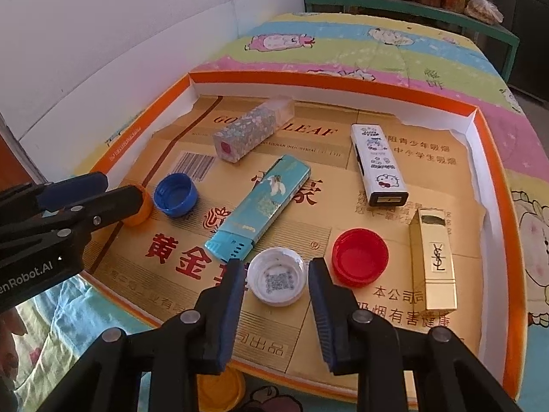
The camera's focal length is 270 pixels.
Which direction, left or right, would the white cap at (x=277, y=276) need to go to end up on the other side of the red cap at (x=360, y=257) as seen by the camera? -> Right
To set a sponge in the same half of the image as the red cap at (x=360, y=257), should the robot put it in the left or right half? -> Right
